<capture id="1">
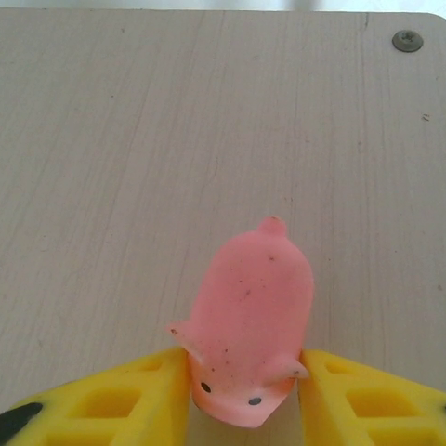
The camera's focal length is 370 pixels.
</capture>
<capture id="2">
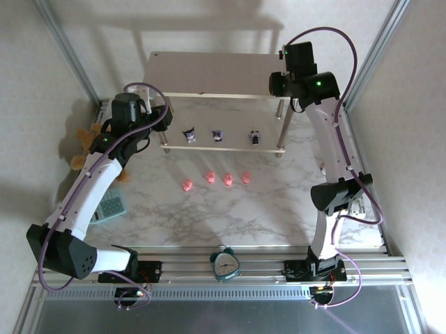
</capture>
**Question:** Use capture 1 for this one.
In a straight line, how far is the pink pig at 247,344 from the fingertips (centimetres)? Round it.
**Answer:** ~2 cm

